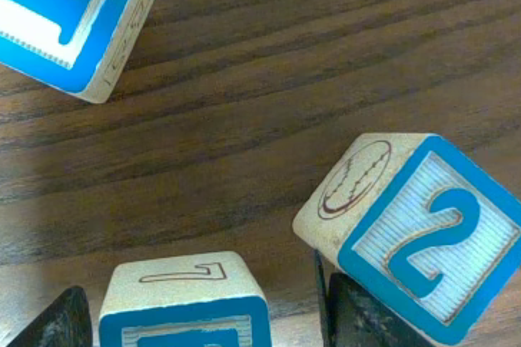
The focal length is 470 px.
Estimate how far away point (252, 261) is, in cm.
11.4
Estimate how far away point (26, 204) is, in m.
0.109
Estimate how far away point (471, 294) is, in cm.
8.5
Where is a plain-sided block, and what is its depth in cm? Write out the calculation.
Location: (183, 314)
Edges: (102, 346), (269, 331)
Size in the image = √((269 − 102)² + (346 − 331)²) = 168 px
Real size ≈ 2.9 cm
Distance from the camera = focal length × real size ÷ size in the image = 470 × 2.9 ÷ 168 = 8.1 cm
